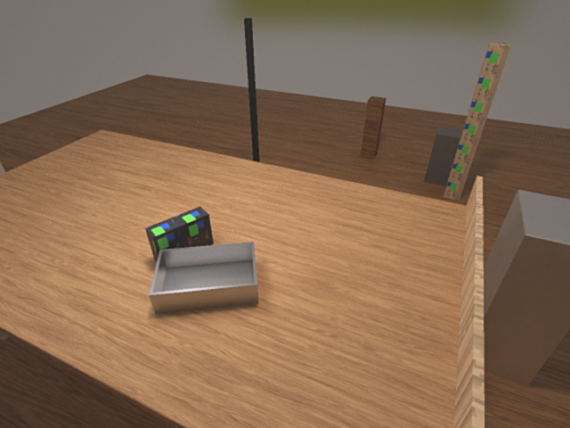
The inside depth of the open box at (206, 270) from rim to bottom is 0.07 m.
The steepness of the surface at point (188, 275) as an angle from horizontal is 0 deg.
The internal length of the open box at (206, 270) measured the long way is 0.27 m.
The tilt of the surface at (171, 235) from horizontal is 89 deg.
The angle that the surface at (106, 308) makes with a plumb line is 90 deg.
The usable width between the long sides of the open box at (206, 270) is 0.16 m.
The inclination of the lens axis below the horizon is 35 deg.
